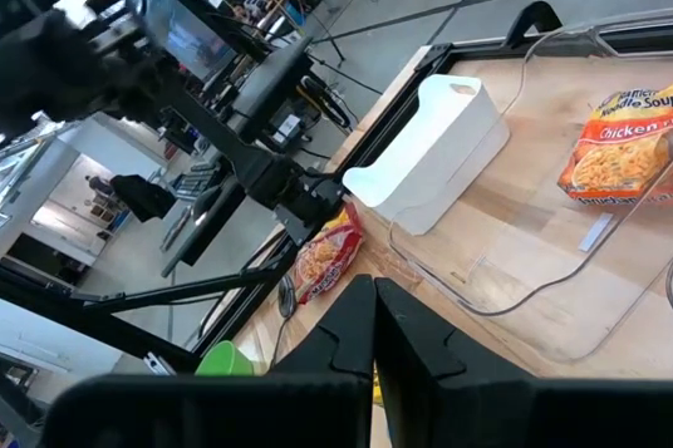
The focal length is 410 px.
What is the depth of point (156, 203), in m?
4.068
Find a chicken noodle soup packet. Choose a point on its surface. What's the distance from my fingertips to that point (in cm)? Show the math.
Where the fingertips would meet: pixel (376, 294), depth ≈ 10.9 cm
Chicken noodle soup packet: pixel (327, 255), depth ≈ 58.1 cm
Ahead = object depth - fingertip depth = 58.1 - 10.9 = 47.2 cm
Right of the fingertips ≈ -2.5 cm
Down from the fingertips ≈ 2.5 cm
Distance = √(ahead² + right² + down²) = √(47.2² + (-2.5)² + 2.5²) = 47.3 cm
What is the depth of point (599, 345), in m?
0.299
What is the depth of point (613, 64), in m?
0.441
